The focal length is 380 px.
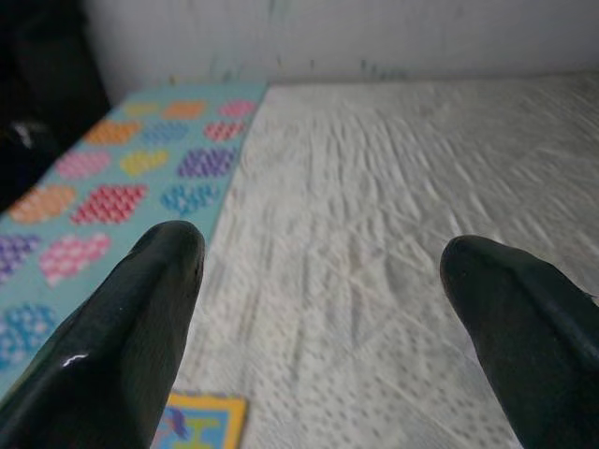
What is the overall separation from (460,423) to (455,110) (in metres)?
0.945

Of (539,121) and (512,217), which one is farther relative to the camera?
(539,121)

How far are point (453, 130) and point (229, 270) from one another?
73.0cm

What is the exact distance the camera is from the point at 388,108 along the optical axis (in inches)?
45.53

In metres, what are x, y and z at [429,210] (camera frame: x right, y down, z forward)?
(0.250, -0.030, 0.734)

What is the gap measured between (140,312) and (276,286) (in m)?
0.545

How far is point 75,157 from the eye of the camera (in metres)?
1.001

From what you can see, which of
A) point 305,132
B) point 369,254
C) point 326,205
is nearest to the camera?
point 369,254

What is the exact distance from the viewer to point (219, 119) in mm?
1145

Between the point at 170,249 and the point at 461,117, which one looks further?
the point at 461,117

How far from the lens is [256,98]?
1260 millimetres

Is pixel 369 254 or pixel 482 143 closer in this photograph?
pixel 369 254

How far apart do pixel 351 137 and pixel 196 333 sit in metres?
0.668

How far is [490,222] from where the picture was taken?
0.699 meters

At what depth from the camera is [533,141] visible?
0.944m

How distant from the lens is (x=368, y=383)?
46.6 centimetres

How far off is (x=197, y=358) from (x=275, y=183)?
44.0 cm

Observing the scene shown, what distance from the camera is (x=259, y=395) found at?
46.6 cm

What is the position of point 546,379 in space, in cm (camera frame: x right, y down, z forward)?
(4.3, 2.7, 6.6)

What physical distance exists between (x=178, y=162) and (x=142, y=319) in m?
0.949

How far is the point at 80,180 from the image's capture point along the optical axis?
916 millimetres

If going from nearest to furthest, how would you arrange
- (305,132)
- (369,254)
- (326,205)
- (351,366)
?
1. (351,366)
2. (369,254)
3. (326,205)
4. (305,132)

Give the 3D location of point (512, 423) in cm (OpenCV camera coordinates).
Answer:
(4.3, 4.0, 7.6)
